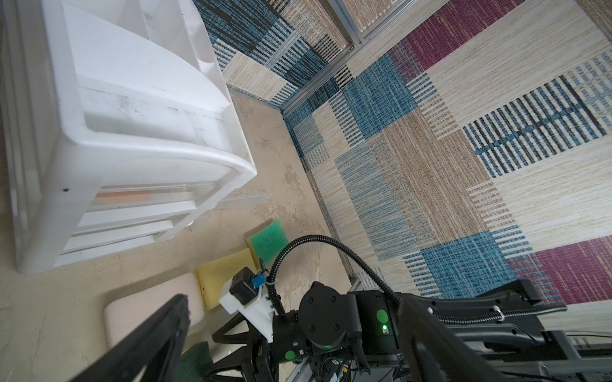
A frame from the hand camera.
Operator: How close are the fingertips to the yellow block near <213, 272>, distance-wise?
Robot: 0.341 m.
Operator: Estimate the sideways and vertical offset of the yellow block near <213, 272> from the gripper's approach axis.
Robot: 0.148 m to the left, then 0.218 m down.
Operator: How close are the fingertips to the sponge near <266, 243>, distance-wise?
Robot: 0.433 m.
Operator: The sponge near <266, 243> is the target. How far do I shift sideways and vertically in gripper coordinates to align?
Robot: 0.071 m to the left, then 0.261 m down.
